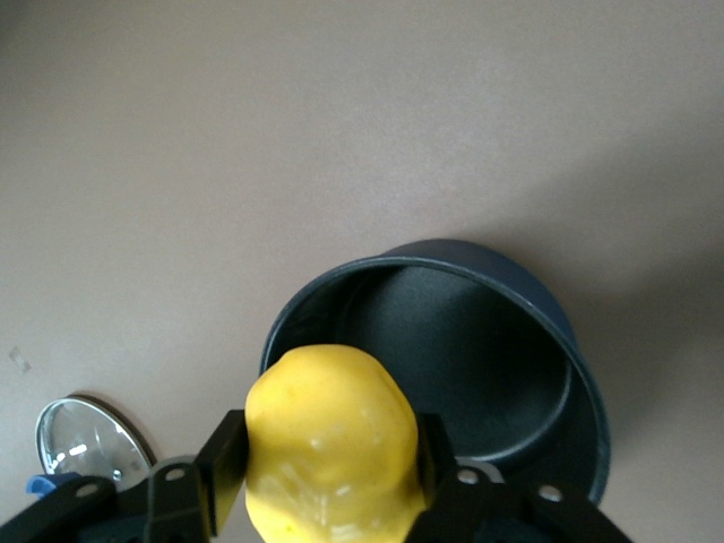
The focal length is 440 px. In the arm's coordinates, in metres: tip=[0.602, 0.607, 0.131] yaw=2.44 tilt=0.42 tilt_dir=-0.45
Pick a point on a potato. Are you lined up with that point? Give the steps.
Potato: at (330, 441)
Spot straight below the gripper: (336, 432)
Offset right in the picture ≈ 0.013 m
Offset up in the picture ≈ 0.016 m (measured in the arm's xy plane; from this camera angle, the point appears below the landing spot)
Picture right, in the arm's axes = (cos(yaw), sin(yaw)) = (cos(2.44), sin(2.44)) = (-0.764, 0.645)
Picture up, in the arm's axes = (-sin(yaw), cos(yaw)) = (-0.645, -0.764)
Move = offset right × picture right + offset up × picture up = 0.013 × (-0.764, 0.645) + 0.016 × (-0.645, -0.764) = (-0.020, -0.004) m
New position = tip + move = (0.602, 0.607) + (-0.020, -0.004) = (0.582, 0.603) m
Length of the move = √((-0.020)² + (-0.004)²) = 0.02040 m
Lined up (within 0.02 m)? 0.02040 ≥ 0.02, so no
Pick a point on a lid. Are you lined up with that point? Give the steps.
Lid: at (85, 436)
Spot straight below the gripper: (336, 432)
Offset right in the picture ≈ -0.338 m
Offset up in the picture ≈ -0.152 m
Picture right, in the arm's axes = (cos(yaw), sin(yaw)) = (cos(2.44), sin(2.44)) = (-0.764, 0.645)
Picture up, in the arm's axes = (-sin(yaw), cos(yaw)) = (-0.645, -0.764)
Move = offset right × picture right + offset up × picture up = -0.338 × (-0.764, 0.645) + (-0.152) × (-0.645, -0.764) = (0.356, -0.102) m
New position = tip + move = (0.602, 0.607) + (0.356, -0.102) = (0.958, 0.505) m
Length of the move = √(0.356² + (-0.102)²) = 0.370 m
Lined up (within 0.02 m)? 0.370 ≥ 0.02, so no
